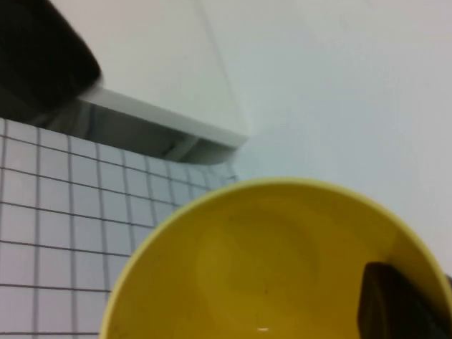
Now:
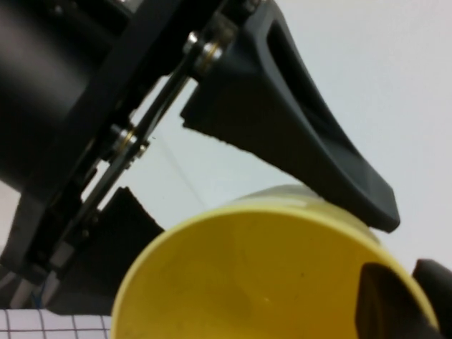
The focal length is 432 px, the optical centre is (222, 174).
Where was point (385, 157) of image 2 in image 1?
[414, 45]
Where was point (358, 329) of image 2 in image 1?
on the gripper
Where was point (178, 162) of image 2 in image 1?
[208, 26]
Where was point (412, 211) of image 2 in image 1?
[424, 108]
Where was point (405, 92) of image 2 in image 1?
out of view
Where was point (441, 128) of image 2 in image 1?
out of view
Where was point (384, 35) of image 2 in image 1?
out of view
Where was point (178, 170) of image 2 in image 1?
[207, 35]
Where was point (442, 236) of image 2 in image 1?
[446, 138]
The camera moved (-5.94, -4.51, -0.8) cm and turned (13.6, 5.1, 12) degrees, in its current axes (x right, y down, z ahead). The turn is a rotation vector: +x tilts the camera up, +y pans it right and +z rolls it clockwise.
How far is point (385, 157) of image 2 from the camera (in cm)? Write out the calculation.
In image 1: (414, 45)
Lens distortion: small
Without the rotation = (414, 45) rotated by (-13.6, -5.1, -12) degrees = (344, 123)
Parallax in x = 344 - 385 = -41 px
Pixels from centre = 344 - 222 = 122 px
Depth = (focal length * move right - pixels from centre * move ahead) / parallax = (432 * (-5.94) - 122 * (-0.8)) / (-41) = (-2566.08 - (-97.6)) / (-41) = -2468.48 / (-41) = 60.2 cm
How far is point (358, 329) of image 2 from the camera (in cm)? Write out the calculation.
In image 1: it moves with the camera, so can't triangulate
Depth by eye ~ 11.4 cm
